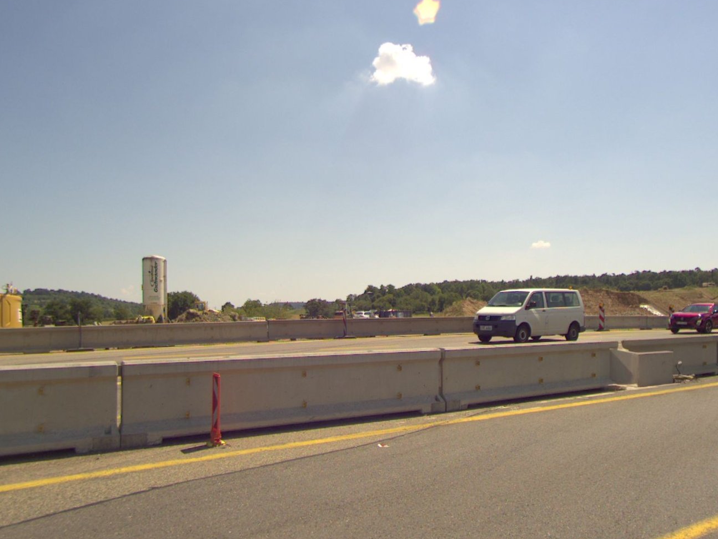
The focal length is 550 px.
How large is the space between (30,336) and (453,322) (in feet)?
57.3

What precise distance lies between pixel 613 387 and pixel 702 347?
412cm

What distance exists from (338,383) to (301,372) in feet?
1.62

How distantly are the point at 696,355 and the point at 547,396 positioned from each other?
218 inches

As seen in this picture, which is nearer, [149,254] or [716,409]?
[716,409]

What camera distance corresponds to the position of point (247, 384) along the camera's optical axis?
232 inches

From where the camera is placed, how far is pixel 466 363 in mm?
7634

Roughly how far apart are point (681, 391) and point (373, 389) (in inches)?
200

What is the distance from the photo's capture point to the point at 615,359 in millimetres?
9745

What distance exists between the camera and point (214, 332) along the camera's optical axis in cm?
2007

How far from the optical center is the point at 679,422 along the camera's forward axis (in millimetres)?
6530

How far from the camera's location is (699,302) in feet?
99.3

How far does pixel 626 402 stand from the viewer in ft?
25.1

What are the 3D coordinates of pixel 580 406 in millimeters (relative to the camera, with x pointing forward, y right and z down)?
(7193, 2871, 1715)

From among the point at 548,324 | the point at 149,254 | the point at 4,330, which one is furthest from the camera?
the point at 149,254

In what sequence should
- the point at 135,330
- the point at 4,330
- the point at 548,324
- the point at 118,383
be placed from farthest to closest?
the point at 548,324, the point at 135,330, the point at 4,330, the point at 118,383

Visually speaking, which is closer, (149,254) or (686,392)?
(686,392)

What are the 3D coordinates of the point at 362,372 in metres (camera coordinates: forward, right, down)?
(6.70, 0.04, 1.22)

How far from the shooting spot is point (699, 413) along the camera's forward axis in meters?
7.04

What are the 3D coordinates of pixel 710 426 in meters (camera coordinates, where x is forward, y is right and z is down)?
(6.39, 4.01, 1.72)

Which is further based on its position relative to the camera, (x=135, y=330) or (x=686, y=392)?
(x=135, y=330)

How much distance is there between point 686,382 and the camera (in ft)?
31.5

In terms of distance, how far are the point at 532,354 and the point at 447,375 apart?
1.78 m
